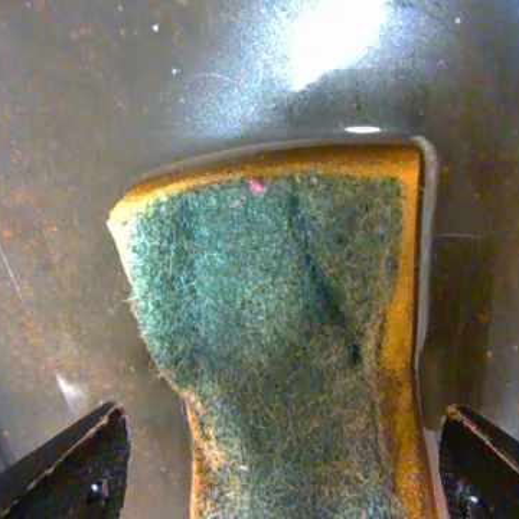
For the fingertips to meet the sponge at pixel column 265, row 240, what sideways, vertical and forward/back shift is required (centimeters)?
Answer: left 0.3, up 4.2, back 0.0
